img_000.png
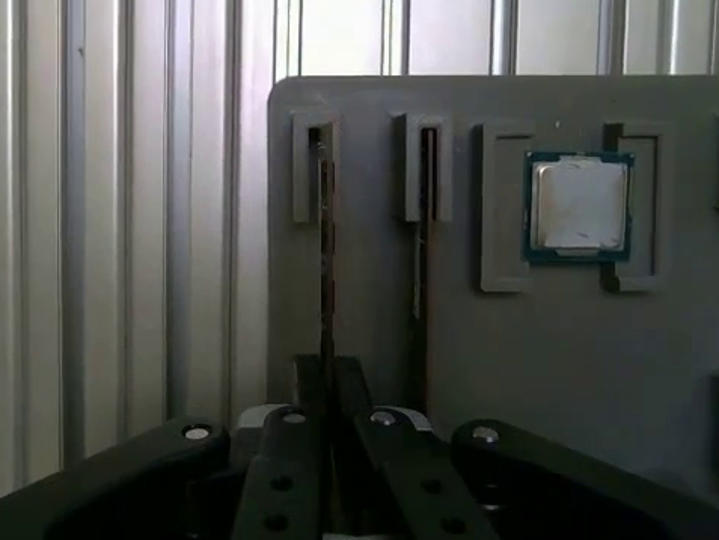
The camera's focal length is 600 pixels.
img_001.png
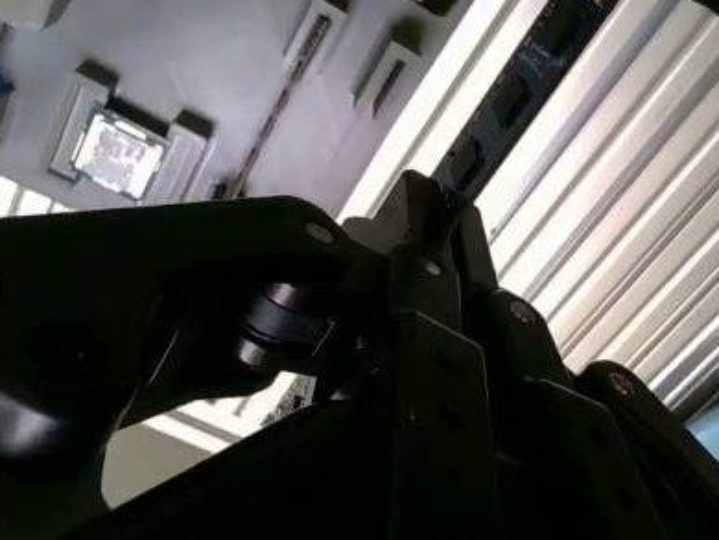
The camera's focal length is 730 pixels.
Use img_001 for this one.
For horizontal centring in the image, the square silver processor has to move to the right.
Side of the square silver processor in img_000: right.
